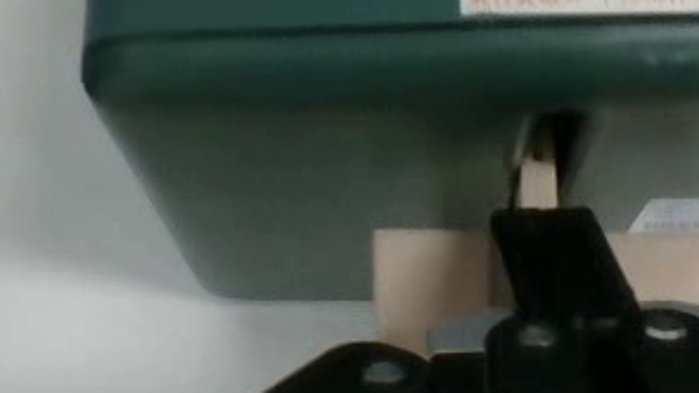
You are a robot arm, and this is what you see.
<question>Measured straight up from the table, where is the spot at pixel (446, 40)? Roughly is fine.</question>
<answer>~159 mm</answer>
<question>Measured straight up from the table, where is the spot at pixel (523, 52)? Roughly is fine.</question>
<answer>~158 mm</answer>
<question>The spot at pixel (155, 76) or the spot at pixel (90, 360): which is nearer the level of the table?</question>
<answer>the spot at pixel (90, 360)</answer>
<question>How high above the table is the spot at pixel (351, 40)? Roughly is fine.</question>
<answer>~158 mm</answer>
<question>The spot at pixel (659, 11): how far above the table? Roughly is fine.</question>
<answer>~160 mm</answer>
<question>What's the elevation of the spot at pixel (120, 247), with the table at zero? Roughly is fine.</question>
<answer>~0 mm</answer>
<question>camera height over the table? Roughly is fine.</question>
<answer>~325 mm</answer>
